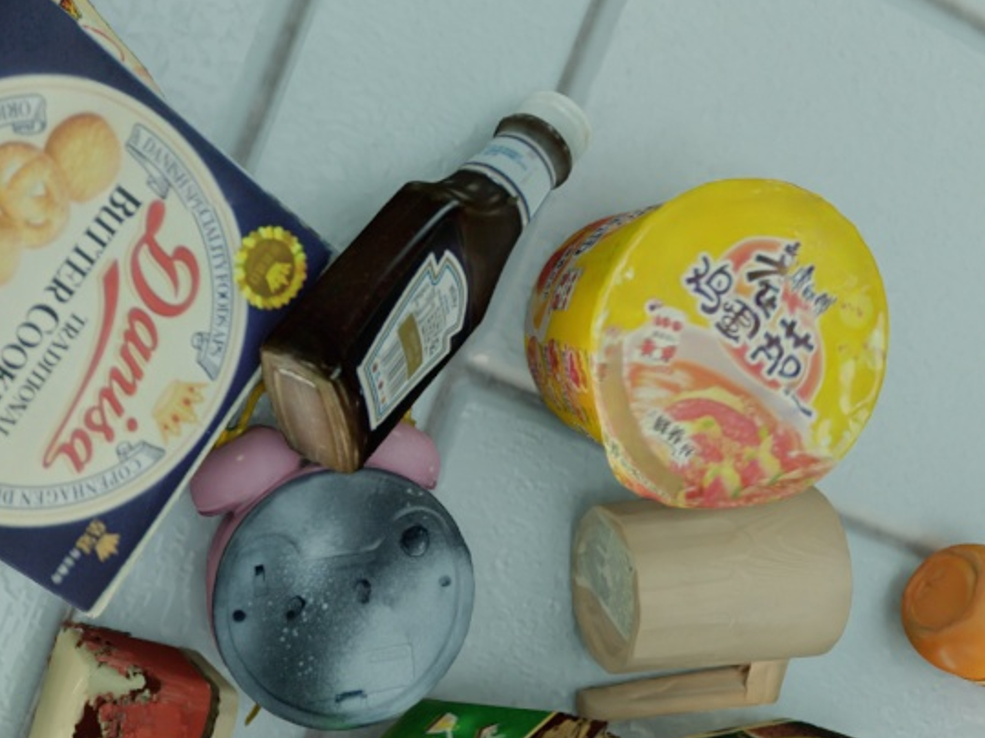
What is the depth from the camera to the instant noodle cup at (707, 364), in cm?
73.7
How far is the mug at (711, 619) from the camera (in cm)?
79.0
